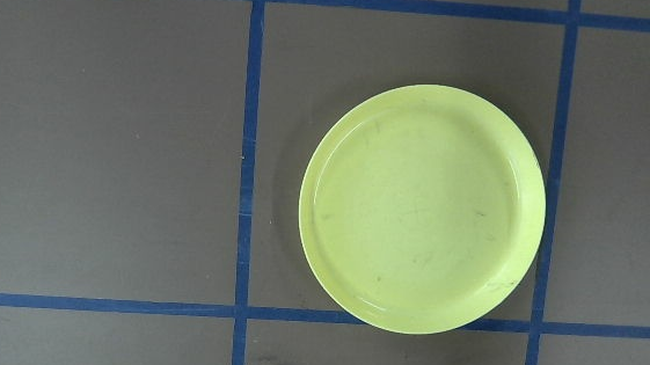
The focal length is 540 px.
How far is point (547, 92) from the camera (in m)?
0.408
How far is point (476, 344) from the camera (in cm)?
43.4
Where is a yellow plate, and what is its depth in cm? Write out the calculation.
Pixel: (422, 195)
Edge pixels: (421, 86), (421, 333)
Apparent span = 333 − 86 = 247 px
Real span ≈ 18.6 cm
Depth = focal length × real span / apparent span = 540 × 18.6 / 247 = 40.7 cm
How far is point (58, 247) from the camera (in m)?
0.411
